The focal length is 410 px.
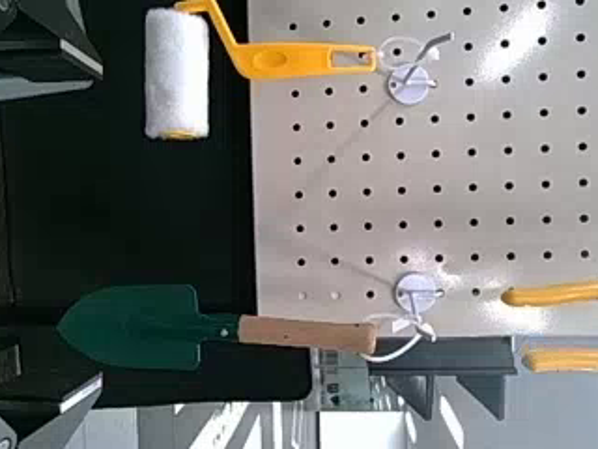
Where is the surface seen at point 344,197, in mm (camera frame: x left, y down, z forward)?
(-39, -23, 342)

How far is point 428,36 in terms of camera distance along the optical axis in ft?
1.090

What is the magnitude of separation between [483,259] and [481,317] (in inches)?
1.89

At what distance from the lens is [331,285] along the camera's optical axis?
344 millimetres

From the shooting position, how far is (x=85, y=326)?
10.71 inches

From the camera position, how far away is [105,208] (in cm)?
39.0

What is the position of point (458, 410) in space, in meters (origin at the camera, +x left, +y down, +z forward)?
(-0.694, 0.811, 1.740)

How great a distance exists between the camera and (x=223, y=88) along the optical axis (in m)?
0.373

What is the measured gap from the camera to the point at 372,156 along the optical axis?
0.339 m

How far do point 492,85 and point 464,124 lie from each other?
0.038 m

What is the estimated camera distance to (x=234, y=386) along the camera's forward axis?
14.87 inches

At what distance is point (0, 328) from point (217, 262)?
223mm

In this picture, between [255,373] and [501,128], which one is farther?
[255,373]

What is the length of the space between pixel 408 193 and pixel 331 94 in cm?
10.7

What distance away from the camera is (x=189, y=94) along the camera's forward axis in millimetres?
267

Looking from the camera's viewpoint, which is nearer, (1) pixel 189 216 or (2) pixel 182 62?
(2) pixel 182 62

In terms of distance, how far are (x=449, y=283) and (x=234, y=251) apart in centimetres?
19.2

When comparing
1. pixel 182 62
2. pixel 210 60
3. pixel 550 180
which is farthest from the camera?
pixel 210 60

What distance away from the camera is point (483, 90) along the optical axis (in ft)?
1.078

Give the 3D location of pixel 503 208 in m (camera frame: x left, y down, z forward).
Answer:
(-0.167, -0.013, 0.328)

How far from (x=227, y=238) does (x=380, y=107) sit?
18.0cm

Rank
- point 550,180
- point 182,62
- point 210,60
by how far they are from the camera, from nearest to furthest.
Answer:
point 182,62
point 550,180
point 210,60

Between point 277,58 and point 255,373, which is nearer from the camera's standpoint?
point 277,58
